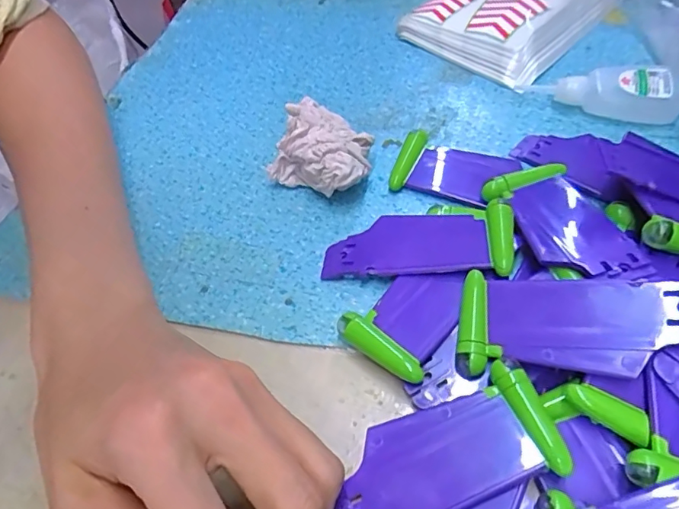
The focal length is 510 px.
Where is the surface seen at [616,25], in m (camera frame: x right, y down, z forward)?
(0.194, -0.161, 0.355)

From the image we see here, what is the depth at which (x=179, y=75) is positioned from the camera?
0.364 metres

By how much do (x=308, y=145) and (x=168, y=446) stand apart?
16.8cm

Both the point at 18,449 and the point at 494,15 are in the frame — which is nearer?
the point at 18,449

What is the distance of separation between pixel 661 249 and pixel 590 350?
0.182 feet

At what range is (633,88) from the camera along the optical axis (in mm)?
287

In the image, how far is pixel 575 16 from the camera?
348 millimetres

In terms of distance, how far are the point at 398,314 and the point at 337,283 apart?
0.127ft

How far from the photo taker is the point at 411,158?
0.283 m

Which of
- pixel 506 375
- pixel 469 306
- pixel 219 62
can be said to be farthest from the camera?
pixel 219 62

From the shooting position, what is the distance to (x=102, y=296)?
21.0cm

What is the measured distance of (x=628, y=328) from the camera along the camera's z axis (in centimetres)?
18.8

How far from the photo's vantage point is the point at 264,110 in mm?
331

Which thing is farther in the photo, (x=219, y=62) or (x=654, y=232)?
(x=219, y=62)

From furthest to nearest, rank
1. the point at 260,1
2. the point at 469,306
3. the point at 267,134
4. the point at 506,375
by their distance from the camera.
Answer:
the point at 260,1 > the point at 267,134 > the point at 469,306 > the point at 506,375

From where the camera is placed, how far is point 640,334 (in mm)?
185

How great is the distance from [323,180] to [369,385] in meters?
0.108

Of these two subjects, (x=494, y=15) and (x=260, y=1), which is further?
(x=260, y=1)

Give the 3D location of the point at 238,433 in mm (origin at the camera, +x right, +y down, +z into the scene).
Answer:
(-32, 56, 160)

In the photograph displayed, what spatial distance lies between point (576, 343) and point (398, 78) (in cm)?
21.7

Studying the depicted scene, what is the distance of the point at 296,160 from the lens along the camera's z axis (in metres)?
0.278

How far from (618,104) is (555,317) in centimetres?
16.1

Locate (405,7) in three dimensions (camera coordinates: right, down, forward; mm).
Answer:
(50, -188, 385)
